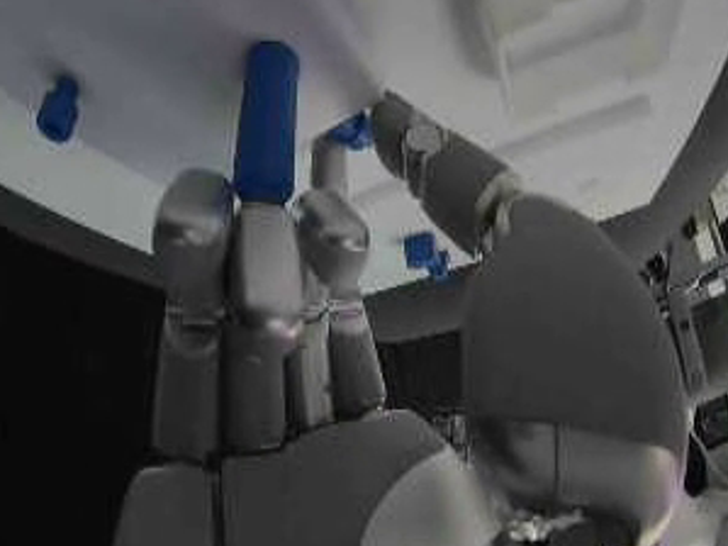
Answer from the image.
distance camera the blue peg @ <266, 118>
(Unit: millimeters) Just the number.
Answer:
81
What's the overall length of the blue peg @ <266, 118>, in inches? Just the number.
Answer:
1.6
